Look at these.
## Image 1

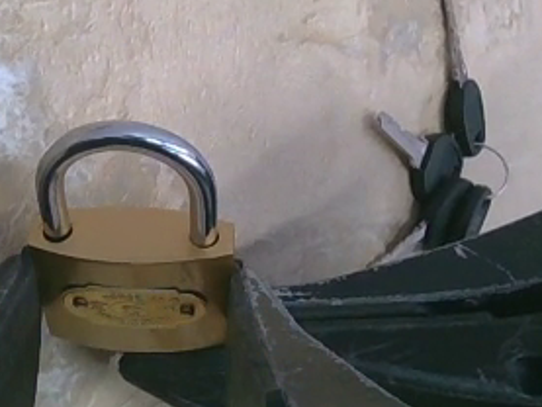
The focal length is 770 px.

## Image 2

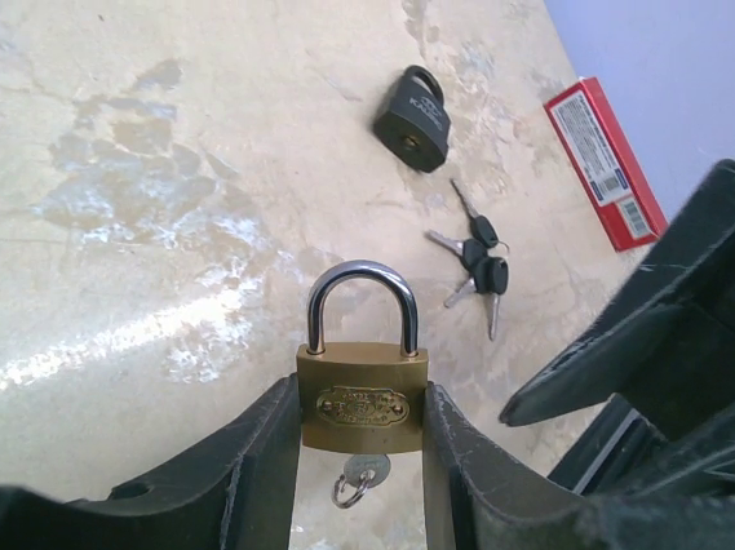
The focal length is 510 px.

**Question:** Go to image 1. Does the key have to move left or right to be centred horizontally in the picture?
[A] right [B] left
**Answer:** B

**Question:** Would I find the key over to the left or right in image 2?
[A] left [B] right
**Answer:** B

